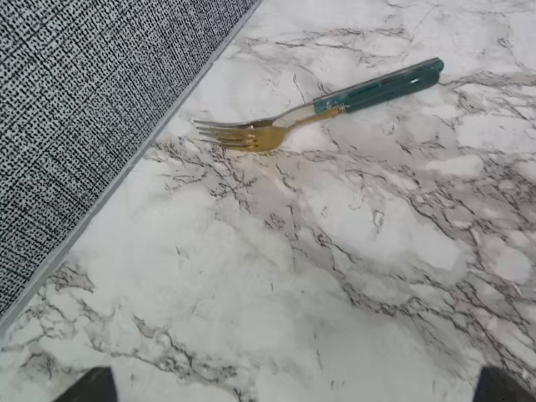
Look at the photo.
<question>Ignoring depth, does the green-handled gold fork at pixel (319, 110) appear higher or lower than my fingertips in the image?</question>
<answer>Higher.</answer>
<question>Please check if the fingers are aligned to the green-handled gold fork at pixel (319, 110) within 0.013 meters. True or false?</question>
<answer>False.</answer>
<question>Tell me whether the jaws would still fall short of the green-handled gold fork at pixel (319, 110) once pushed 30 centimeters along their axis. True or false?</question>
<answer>False.</answer>
